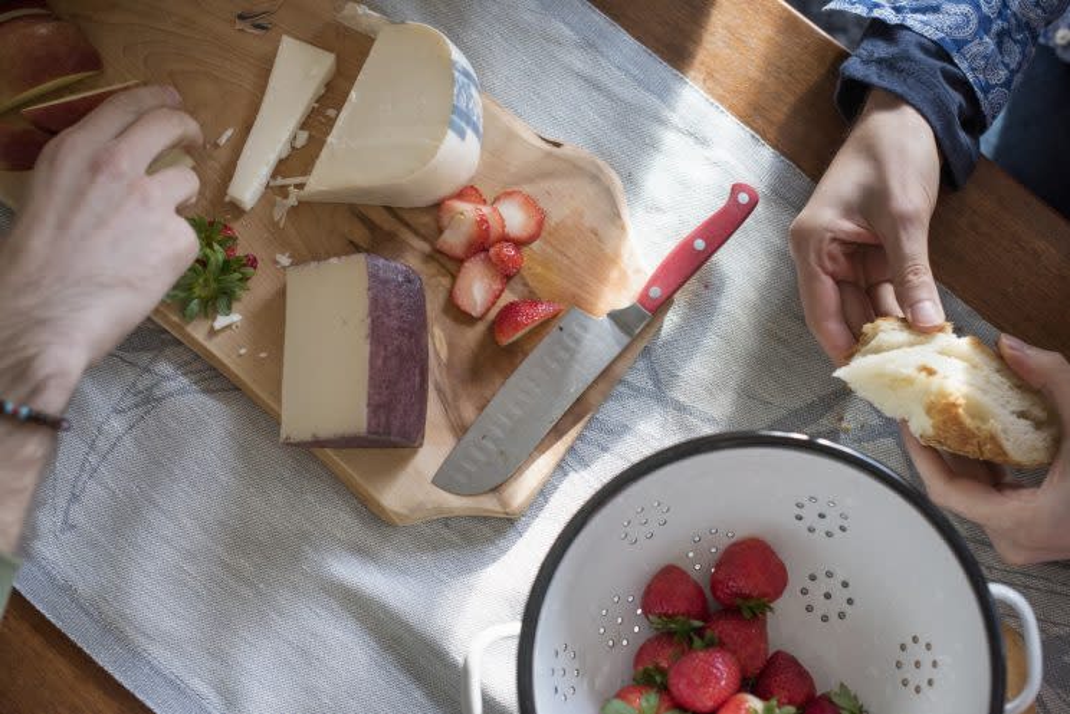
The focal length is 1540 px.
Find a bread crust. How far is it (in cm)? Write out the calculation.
Pixel: (954, 405)
Opposite edges: (870, 322), (1037, 467)
Apparent size = sqrt((1037 - 870)^2 + (467 - 322)^2) = 221 px
Physical size: about 13.0 cm
Distance from the camera = focal length * physical size / apparent size = 1540 * 13.0 / 221 = 90.6 cm
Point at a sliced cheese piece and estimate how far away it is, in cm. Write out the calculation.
Pixel: (354, 355)
Opposite edges: (354, 446), (355, 255)
Apparent size = sqrt((355 - 354)^2 + (446 - 255)^2) = 191 px
Physical size: about 12.6 cm
Distance from the camera = focal length * physical size / apparent size = 1540 * 12.6 / 191 = 101.6 cm
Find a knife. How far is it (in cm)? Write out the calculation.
Pixel: (575, 362)
Opposite edges: (443, 489), (754, 190)
Apparent size = sqrt((754 - 443)^2 + (489 - 190)^2) = 431 px
Physical size: about 28.9 cm
Distance from the camera = focal length * physical size / apparent size = 1540 * 28.9 / 431 = 103.3 cm
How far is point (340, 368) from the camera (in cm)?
101.5
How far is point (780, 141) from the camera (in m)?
1.076
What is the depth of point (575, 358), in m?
1.037
